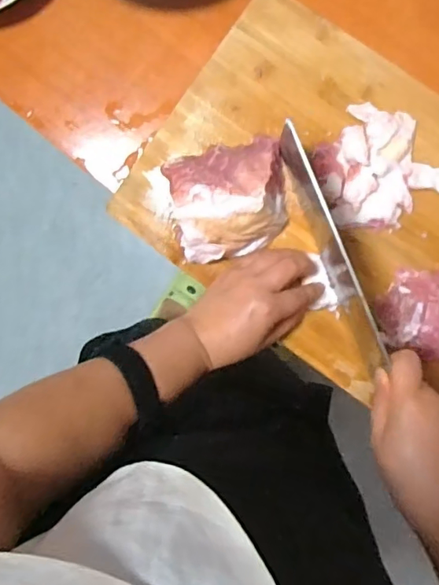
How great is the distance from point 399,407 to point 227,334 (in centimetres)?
14.3

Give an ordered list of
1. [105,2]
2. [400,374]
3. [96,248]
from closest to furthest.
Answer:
[400,374]
[105,2]
[96,248]

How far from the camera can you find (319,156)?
463 mm

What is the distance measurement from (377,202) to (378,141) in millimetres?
56

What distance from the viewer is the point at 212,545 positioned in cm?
21.6

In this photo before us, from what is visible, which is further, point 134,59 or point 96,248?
point 96,248

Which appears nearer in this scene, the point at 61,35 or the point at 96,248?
the point at 61,35

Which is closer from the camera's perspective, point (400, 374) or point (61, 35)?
point (400, 374)

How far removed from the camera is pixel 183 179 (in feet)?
1.463

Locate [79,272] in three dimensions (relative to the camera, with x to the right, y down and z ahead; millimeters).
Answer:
(-332, -62, 1225)

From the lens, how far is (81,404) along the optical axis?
33.5 cm

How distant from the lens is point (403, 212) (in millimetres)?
465

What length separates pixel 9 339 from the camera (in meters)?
1.222

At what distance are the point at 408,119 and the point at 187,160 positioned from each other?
0.211 meters

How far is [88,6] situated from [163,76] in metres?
0.102

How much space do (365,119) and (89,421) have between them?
347 millimetres

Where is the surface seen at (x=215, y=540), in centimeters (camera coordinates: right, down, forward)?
(-0.1, 9.2, 21.8)

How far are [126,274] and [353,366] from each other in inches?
33.30

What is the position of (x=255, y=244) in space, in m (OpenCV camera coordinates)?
(0.034, -0.050, 0.477)

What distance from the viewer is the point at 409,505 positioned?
1.107 ft

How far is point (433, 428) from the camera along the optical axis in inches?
13.40

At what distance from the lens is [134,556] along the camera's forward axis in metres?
0.208

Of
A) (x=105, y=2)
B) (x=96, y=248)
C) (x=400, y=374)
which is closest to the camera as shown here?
(x=400, y=374)
